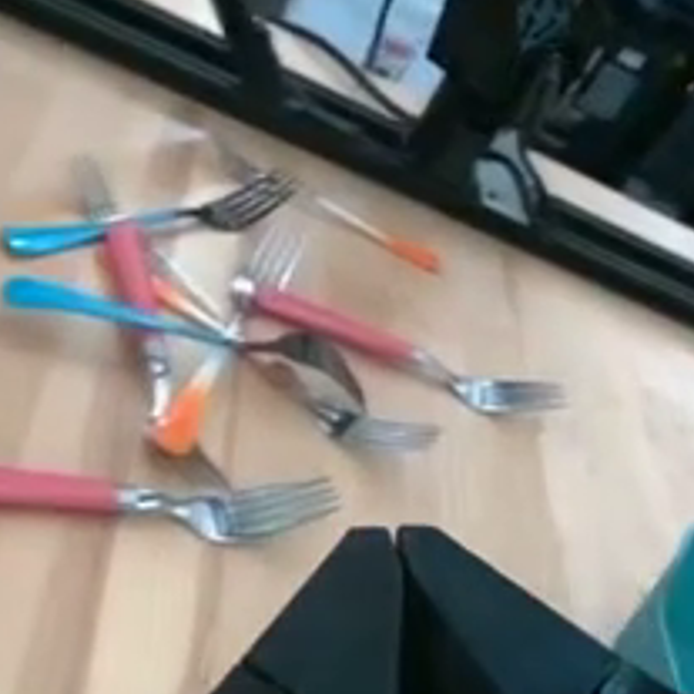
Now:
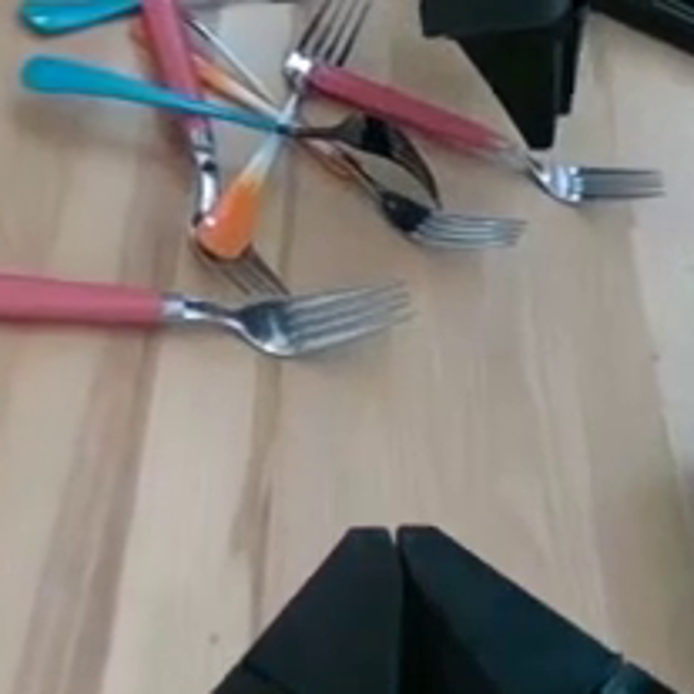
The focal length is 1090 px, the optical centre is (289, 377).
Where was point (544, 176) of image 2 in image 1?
[461, 387]
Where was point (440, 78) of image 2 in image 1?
[369, 300]
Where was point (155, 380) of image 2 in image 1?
[110, 562]
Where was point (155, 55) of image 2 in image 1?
[118, 276]
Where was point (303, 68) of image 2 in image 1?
[247, 290]
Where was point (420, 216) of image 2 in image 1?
[348, 420]
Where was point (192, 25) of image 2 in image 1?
[152, 251]
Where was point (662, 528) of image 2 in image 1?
out of view
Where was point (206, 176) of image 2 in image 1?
[160, 382]
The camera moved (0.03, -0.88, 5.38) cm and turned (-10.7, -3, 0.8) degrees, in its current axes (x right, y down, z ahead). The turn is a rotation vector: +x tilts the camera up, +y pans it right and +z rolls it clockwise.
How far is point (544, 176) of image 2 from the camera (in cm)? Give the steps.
Match in image 1: (461, 387)
Lens distortion: small
Without the rotation = (461, 387) rotated by (10.7, 3, -0.8) degrees = (522, 178)
Shift in x = 522 - 544 = -22 px
Pixels from centre = 522 - 289 = 233 px
Depth = (focal length × move right - pixels from centre × move ahead) / shift = (1090 × 0.03 - 233 × 5.38) / (-22) = (32.7 - 1253.54) / (-22) = -1220.84 / (-22) = 55.5 cm
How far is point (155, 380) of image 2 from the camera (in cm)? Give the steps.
Match in image 1: (110, 562)
Lens distortion: small
Without the rotation = (110, 562) rotated by (10.7, 3, -0.8) degrees = (172, 358)
Shift in y = 358 - 380 = -22 px
Pixels from centre = 358 - 377 = -19 px
Depth = (focal length × move down - pixels from centre × move ahead) / shift = (1090 × (-0.88) - (-19) × 5.38) / (-22) = (-959.2 - (-102.22)) / (-22) = -856.98 / (-22) = 39.0 cm
